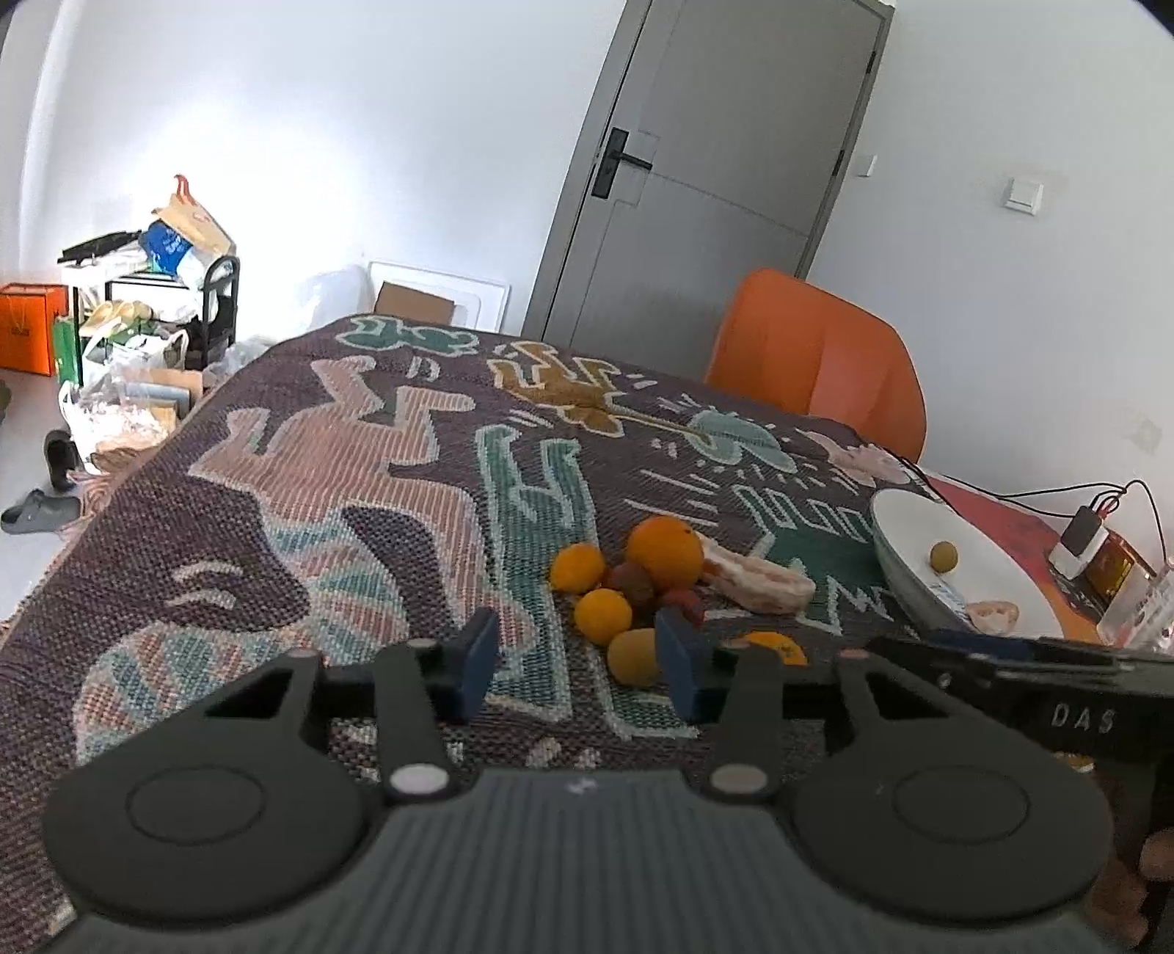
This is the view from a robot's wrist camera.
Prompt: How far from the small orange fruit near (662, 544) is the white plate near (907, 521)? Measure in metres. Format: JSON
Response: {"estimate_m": 0.269}

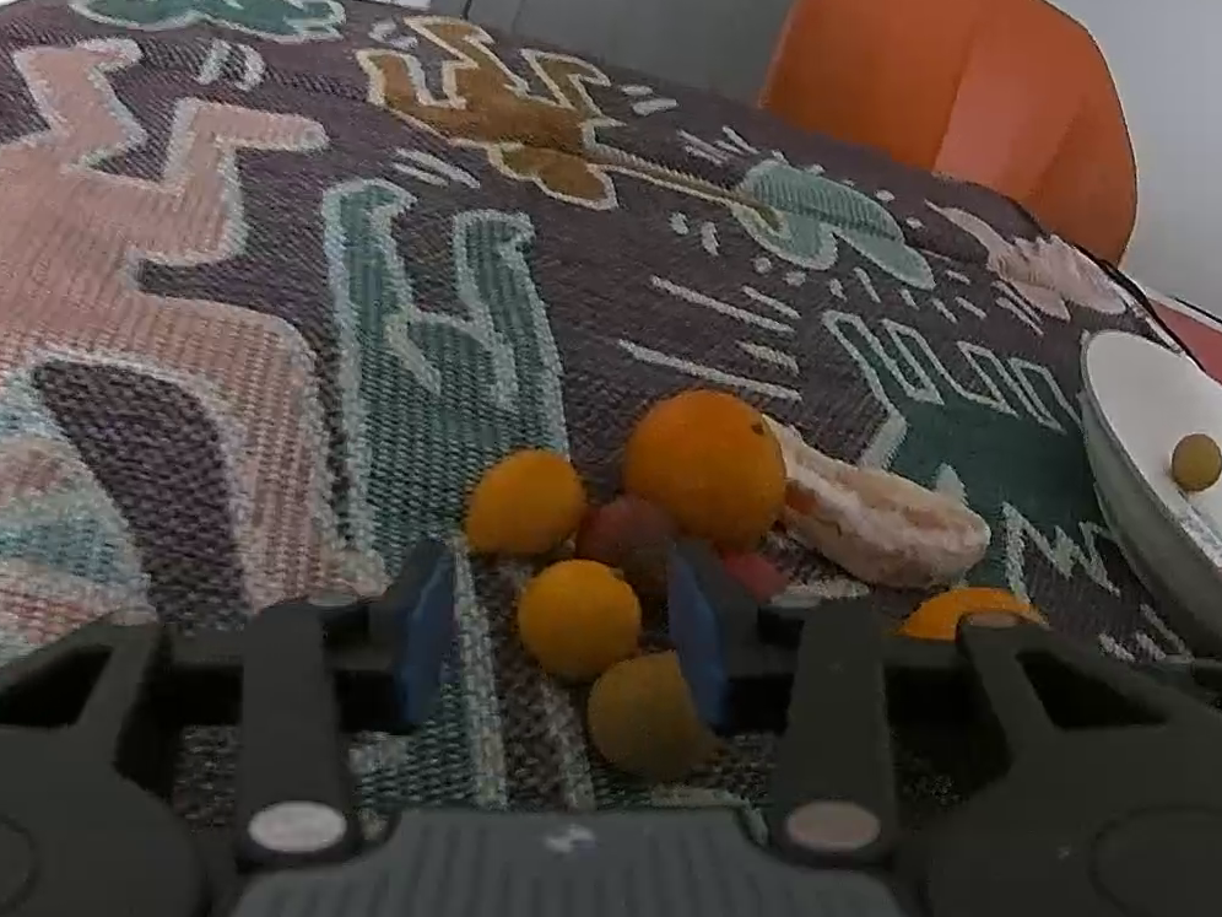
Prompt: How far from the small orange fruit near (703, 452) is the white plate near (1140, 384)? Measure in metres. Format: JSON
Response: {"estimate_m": 0.274}

